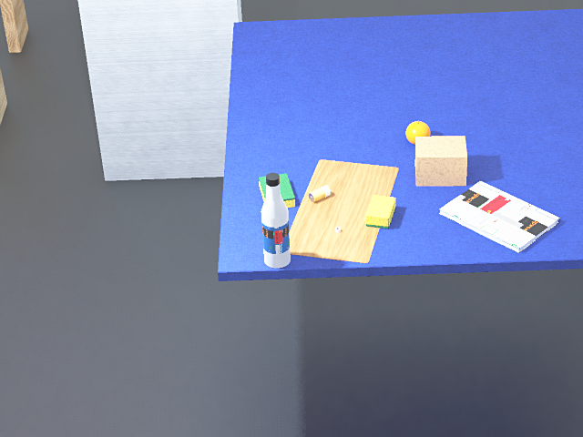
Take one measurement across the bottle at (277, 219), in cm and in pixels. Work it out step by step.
Actual size ≈ 5.9 cm
Edge pixels: (261, 221), (288, 219)
Size in the image = √((288 − 261)² + (221 − 219)²) = 27 px
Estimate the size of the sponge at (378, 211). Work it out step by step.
Actual size ≈ 6.2 cm
Edge pixels: (368, 210), (394, 213)
Size in the image = √((394 − 368)² + (213 − 210)²) = 26 px
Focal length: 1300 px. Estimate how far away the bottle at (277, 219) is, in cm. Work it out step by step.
Distance from the camera = focal length × actual size / size in the image = 1300 × 5.9 / 27 = 284.1 cm
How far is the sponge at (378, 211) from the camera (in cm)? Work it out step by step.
Distance from the camera = focal length × actual size / size in the image = 1300 × 6.2 / 26 = 310.0 cm
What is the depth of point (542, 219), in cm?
303.5
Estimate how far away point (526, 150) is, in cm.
329.8
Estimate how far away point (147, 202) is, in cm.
445.4
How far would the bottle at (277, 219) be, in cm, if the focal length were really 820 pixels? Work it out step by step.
Distance from the camera = focal length × actual size / size in the image = 820 × 5.9 / 27 = 179.2 cm
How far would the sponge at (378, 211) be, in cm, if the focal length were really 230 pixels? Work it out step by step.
Distance from the camera = focal length × actual size / size in the image = 230 × 6.2 / 26 = 54.8 cm
